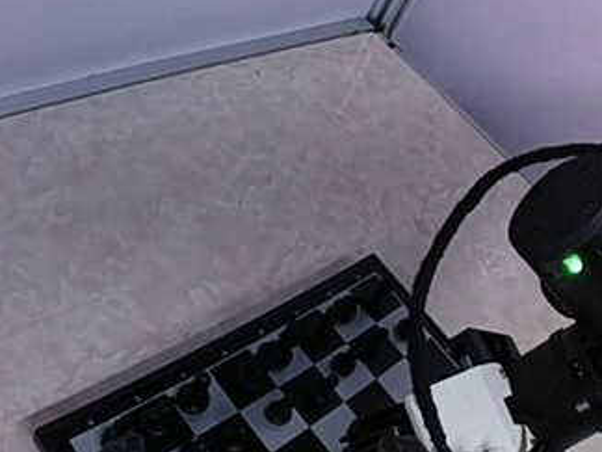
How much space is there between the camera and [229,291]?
1.487 ft

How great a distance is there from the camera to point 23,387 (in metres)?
0.35

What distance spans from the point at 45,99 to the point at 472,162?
16.44 inches

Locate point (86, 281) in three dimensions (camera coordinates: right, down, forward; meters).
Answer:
(-0.139, 0.038, 0.414)

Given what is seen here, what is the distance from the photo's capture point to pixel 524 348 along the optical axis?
0.52 meters

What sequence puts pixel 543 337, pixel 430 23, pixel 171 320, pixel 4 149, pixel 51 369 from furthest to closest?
pixel 430 23
pixel 543 337
pixel 4 149
pixel 171 320
pixel 51 369

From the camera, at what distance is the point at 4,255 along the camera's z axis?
1.312 feet

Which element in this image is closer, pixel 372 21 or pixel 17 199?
pixel 17 199

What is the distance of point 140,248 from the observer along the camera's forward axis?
0.45 metres

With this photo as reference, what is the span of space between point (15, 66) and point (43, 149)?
8.9 cm

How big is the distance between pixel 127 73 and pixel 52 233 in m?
0.20

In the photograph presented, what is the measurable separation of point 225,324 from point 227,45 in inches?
13.09

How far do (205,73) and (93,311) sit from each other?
0.899 ft

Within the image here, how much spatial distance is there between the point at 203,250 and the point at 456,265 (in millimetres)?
221

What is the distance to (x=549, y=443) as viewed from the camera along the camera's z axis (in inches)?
11.93

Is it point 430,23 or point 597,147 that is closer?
point 597,147

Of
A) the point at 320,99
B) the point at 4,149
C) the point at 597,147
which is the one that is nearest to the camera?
the point at 597,147

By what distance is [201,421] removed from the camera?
1.209 ft

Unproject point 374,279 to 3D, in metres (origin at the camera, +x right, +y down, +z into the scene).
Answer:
(0.054, 0.040, 0.485)

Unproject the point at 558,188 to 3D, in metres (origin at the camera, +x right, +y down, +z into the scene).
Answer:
(0.108, -0.013, 0.261)

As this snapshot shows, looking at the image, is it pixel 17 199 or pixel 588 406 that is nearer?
pixel 588 406

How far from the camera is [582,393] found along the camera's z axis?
0.952 ft

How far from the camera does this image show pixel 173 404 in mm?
364
